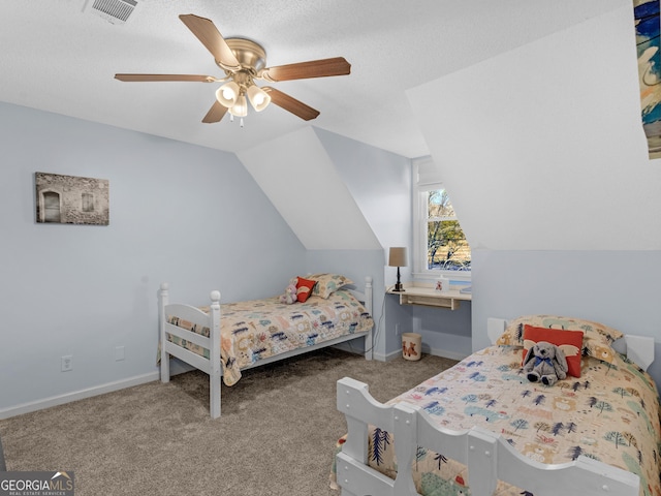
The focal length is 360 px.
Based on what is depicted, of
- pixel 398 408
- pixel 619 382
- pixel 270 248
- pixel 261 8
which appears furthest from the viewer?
pixel 270 248

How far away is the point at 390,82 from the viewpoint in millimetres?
2377

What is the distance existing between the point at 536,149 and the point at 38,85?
3395mm

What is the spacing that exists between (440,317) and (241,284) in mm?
2330

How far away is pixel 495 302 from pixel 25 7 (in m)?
3.56

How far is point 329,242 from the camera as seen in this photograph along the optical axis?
4.50 m

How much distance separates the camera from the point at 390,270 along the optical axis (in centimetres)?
409

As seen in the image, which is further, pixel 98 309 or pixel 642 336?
pixel 98 309

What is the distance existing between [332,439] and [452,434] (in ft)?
4.71

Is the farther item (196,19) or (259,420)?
(259,420)

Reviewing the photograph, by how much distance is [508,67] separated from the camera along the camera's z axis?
210 centimetres

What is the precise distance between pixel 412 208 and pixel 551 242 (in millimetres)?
1819

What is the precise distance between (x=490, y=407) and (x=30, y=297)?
3.30m

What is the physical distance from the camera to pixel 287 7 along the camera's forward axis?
1.65 metres

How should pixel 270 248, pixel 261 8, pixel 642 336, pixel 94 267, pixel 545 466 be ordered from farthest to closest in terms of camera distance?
pixel 270 248
pixel 94 267
pixel 642 336
pixel 261 8
pixel 545 466

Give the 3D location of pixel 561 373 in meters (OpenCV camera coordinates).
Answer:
(1.29, 0.70, 1.99)

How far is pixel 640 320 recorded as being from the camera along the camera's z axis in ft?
7.89

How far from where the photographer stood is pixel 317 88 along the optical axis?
2471 mm

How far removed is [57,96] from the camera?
259 centimetres

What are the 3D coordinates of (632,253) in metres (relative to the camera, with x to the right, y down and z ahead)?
(2.08, 0.04, 2.45)

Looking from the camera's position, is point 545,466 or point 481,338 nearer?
point 545,466

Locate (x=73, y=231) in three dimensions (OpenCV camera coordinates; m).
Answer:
(-2.15, -0.13, 2.98)

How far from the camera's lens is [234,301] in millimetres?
4062
